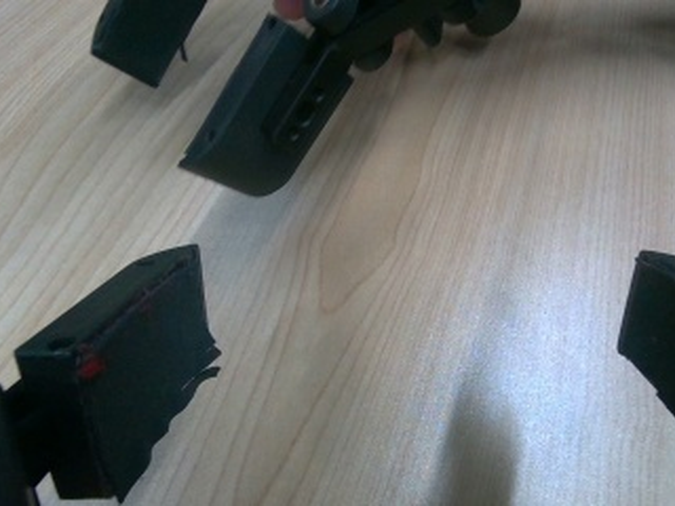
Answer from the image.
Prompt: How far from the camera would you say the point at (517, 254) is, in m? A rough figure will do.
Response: 0.15 m

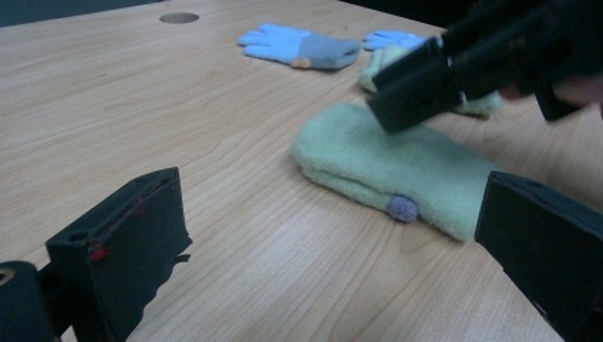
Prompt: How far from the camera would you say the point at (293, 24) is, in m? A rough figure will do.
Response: 0.40 m

